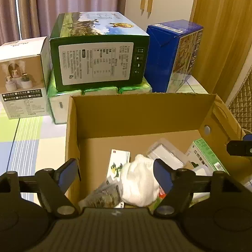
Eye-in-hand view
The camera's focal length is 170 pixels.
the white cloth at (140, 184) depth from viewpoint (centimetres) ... 27.2
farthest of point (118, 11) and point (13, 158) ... point (118, 11)
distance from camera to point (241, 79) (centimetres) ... 84.0
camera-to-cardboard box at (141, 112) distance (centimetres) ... 36.2
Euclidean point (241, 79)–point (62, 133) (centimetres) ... 101.9
